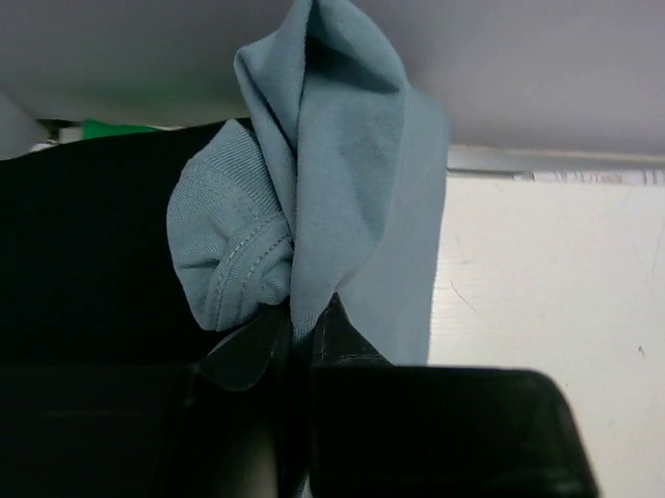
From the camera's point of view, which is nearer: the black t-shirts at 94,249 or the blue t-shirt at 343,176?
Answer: the blue t-shirt
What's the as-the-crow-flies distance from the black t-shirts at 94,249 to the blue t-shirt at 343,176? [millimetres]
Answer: roughly 191 mm
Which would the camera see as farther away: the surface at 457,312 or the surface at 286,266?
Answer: the surface at 457,312
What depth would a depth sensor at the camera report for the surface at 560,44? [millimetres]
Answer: roughly 251 mm
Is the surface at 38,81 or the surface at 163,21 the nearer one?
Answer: the surface at 163,21
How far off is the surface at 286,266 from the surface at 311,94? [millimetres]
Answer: roughly 58 mm
